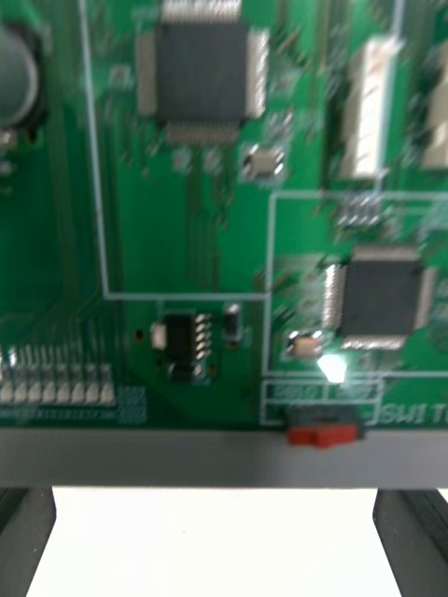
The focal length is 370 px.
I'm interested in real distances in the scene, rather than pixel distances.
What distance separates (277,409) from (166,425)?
0.052 feet

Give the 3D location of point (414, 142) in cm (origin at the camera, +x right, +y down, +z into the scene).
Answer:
(2.2, -1.8, 4.0)

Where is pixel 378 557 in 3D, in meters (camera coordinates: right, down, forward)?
(0.108, 0.174, 0.244)

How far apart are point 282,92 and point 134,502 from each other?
257 mm

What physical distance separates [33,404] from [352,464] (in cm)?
4.6

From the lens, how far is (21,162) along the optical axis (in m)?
0.041

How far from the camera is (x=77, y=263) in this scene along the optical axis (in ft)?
0.147

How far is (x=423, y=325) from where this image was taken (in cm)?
4.7

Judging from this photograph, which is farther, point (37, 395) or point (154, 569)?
point (154, 569)

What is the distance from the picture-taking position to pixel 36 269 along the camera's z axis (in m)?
0.045

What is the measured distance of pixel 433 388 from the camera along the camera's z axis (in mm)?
49

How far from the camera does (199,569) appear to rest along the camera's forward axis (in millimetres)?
249

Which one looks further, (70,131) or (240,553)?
(240,553)

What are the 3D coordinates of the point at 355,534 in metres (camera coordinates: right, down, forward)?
(0.090, 0.155, 0.239)

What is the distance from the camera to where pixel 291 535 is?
24.0 cm

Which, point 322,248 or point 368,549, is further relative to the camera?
point 368,549

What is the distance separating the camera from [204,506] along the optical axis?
0.772ft

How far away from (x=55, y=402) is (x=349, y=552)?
27.1cm

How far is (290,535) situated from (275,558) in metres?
0.021

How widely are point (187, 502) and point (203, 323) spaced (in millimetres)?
228

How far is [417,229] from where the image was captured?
43 millimetres
